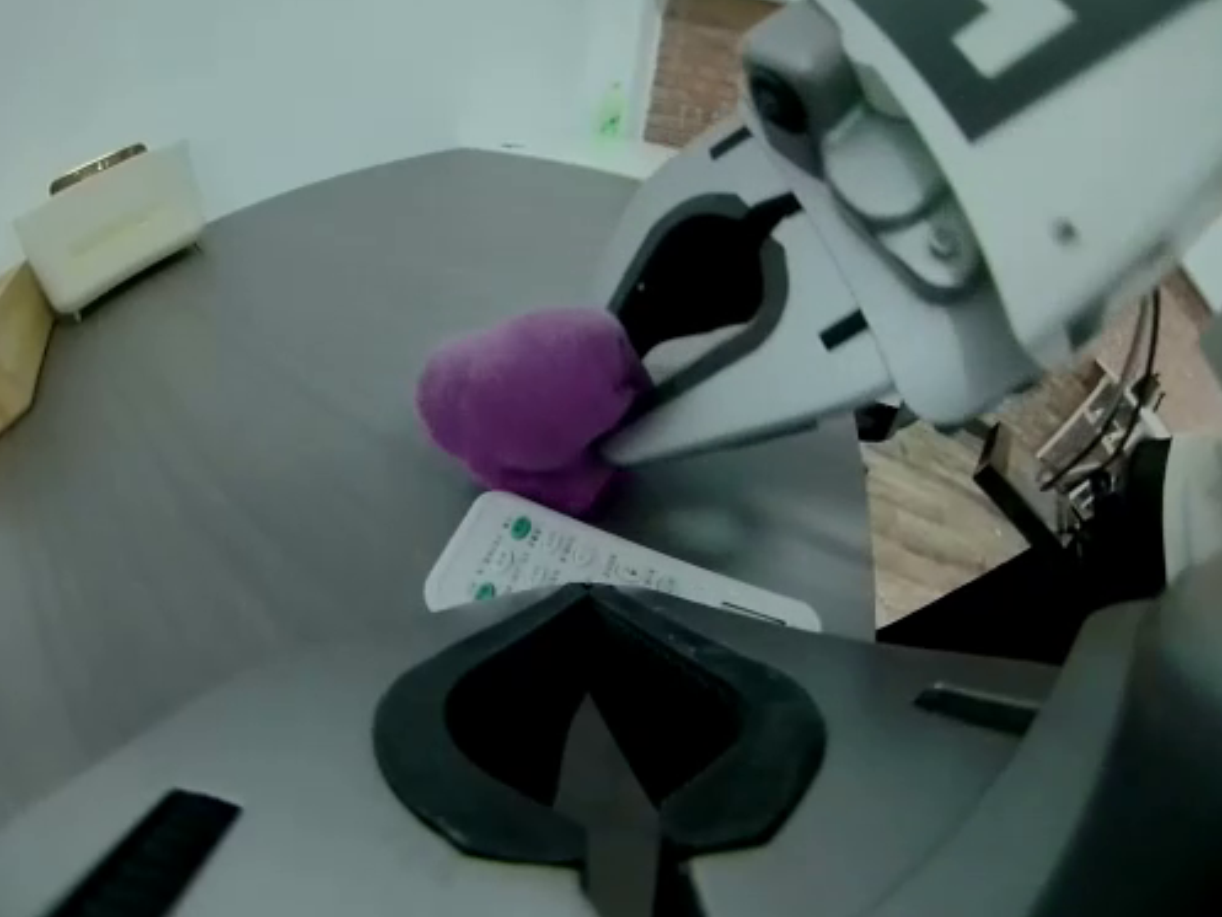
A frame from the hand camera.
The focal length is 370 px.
[INFO] the purple cloth real width: 66 millimetres
